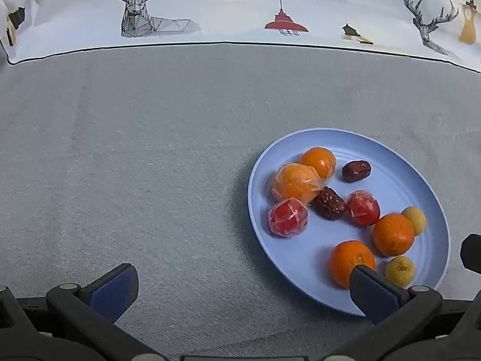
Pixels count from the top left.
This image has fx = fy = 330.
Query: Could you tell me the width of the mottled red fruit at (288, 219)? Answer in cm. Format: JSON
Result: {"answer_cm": 3}
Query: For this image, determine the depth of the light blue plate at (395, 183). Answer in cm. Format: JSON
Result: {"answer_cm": 33}
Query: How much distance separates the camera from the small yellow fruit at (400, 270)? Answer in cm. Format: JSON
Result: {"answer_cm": 24}
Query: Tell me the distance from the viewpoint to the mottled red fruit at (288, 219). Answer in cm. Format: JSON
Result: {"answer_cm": 26}
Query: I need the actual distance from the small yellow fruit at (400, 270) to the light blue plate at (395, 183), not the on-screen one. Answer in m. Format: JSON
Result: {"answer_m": 0.12}
